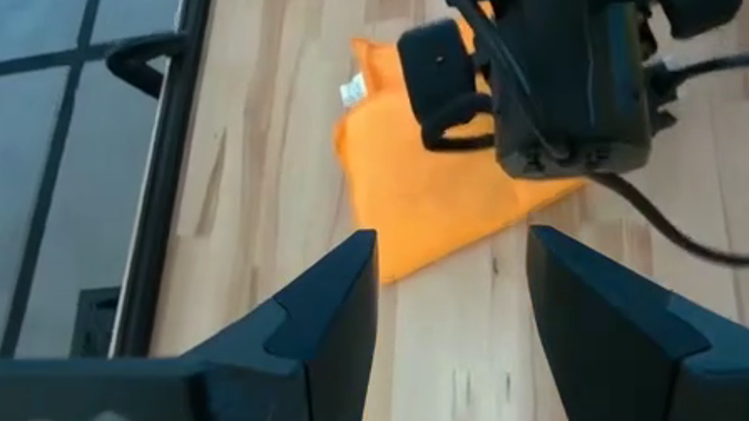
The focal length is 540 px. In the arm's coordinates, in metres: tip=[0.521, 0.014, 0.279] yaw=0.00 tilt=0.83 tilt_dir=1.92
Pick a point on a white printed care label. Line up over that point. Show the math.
White printed care label: at (351, 91)
Spot straight below the gripper: (569, 350)
Offset right in the picture: about -0.152 m
Offset up in the picture: about 0.213 m
Picture right, in the arm's axes = (cos(yaw), sin(yaw)) = (cos(0.00), sin(0.00)) = (1.000, 0.000)
Picture up, in the arm's axes = (-sin(yaw), cos(yaw)) = (0.000, 1.000)
Move = offset right * picture right + offset up * picture up = -0.152 * (1.000, 0.000) + 0.213 * (0.000, 1.000) = (-0.152, 0.213) m
Goal = tip + move = (0.521, 0.014) + (-0.152, 0.213) = (0.369, 0.227) m
Length of the move = sqrt((-0.152)^2 + 0.213^2) = 0.262 m
Lined up before the move (within 0.02 m)? 0.262 >= 0.02, so no
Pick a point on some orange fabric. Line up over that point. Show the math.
Orange fabric: at (433, 199)
Spot straight below the gripper: (569, 350)
Offset right in the picture: about -0.084 m
Offset up in the picture: about 0.109 m
Picture right, in the arm's axes = (cos(yaw), sin(yaw)) = (cos(0.00), sin(0.00)) = (1.000, 0.000)
Picture up, in the arm's axes = (-sin(yaw), cos(yaw)) = (0.000, 1.000)
Move = offset right * picture right + offset up * picture up = -0.084 * (1.000, 0.000) + 0.109 * (0.000, 1.000) = (-0.084, 0.109) m
Goal = tip + move = (0.521, 0.014) + (-0.084, 0.109) = (0.437, 0.123) m
Length of the move = sqrt((-0.084)^2 + 0.109^2) = 0.138 m
Lined up before the move (within 0.02 m)? 0.138 >= 0.02, so no
